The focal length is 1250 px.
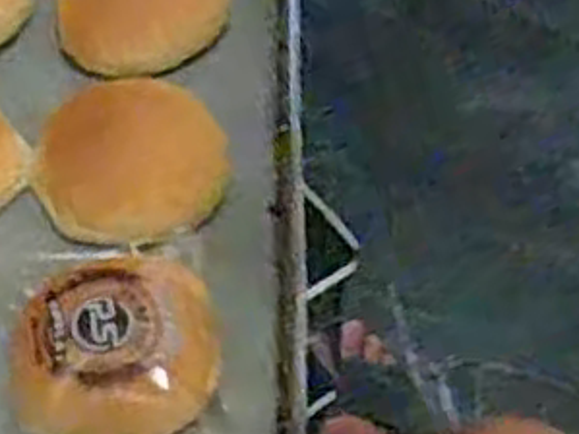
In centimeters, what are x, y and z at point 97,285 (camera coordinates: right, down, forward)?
(-9.0, 3.2, 58.2)

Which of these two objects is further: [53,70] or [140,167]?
[53,70]

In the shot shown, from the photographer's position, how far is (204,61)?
2.443ft

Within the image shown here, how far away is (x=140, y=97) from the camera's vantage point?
0.663 metres

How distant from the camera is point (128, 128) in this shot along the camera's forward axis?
658mm

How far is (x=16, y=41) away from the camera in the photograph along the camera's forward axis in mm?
728

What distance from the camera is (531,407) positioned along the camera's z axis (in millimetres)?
689

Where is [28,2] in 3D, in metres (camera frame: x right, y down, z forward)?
(-0.155, -0.127, 0.735)

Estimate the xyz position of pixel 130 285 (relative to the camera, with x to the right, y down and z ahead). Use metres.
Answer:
(-0.075, 0.032, 0.584)

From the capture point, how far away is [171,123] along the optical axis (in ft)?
2.160

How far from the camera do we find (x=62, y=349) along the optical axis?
57.2 cm

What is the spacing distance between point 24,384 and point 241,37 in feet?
0.877

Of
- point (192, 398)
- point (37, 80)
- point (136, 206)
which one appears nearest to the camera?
point (192, 398)

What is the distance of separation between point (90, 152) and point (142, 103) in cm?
3.8

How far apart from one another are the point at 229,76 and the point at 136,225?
14.2cm

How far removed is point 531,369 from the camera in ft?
2.216

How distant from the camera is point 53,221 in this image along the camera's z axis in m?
0.646

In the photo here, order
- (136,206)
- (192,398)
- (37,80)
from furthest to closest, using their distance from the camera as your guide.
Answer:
(37,80), (136,206), (192,398)

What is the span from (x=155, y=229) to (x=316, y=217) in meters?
0.096

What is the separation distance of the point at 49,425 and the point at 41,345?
0.123ft

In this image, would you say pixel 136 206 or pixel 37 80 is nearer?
pixel 136 206

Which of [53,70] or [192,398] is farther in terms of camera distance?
[53,70]

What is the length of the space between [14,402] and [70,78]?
215 millimetres
